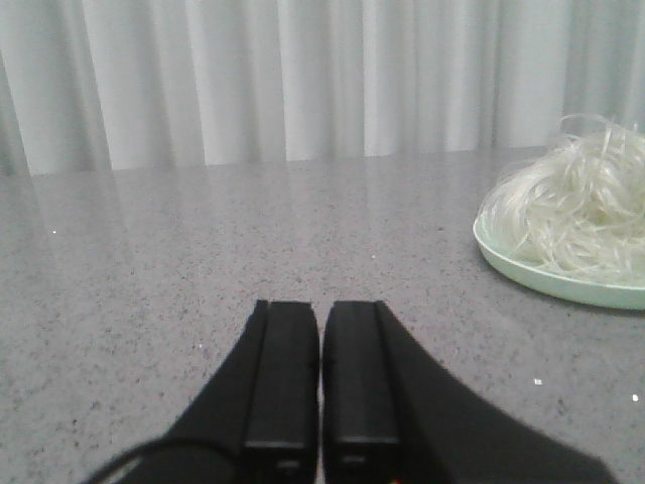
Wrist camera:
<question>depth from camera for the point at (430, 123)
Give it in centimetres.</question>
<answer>~79.2 cm</answer>
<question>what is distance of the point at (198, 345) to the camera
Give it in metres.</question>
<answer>~0.307 m</answer>
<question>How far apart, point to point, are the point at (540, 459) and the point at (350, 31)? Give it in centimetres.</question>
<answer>~74.8 cm</answer>
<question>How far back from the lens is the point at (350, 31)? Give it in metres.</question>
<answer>~0.742 m</answer>
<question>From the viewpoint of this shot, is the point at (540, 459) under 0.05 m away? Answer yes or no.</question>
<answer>no</answer>
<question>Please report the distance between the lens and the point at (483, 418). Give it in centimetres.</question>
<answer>~7.1 cm</answer>
